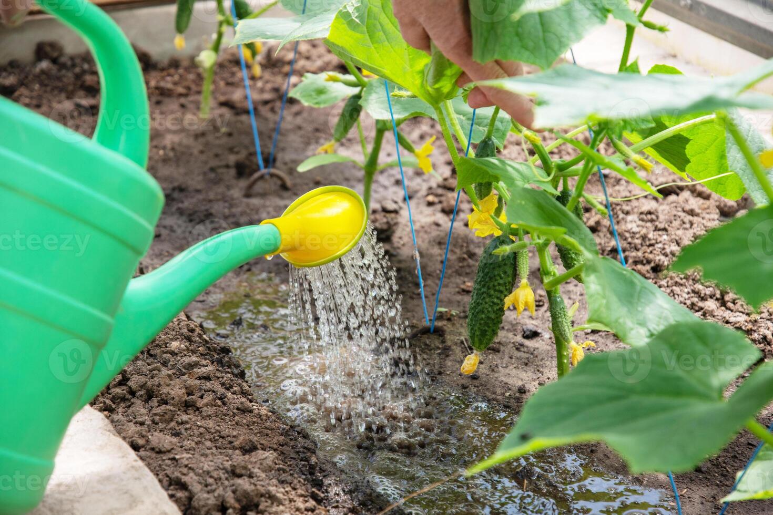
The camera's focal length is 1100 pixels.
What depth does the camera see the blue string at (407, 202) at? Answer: Around 1044 millimetres
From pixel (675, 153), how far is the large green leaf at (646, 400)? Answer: Around 331 millimetres
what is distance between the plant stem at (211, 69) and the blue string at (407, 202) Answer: Around 489 millimetres
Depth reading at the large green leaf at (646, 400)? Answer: Around 650 millimetres
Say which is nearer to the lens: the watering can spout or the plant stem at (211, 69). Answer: The watering can spout
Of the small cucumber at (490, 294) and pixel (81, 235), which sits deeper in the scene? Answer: The small cucumber at (490, 294)
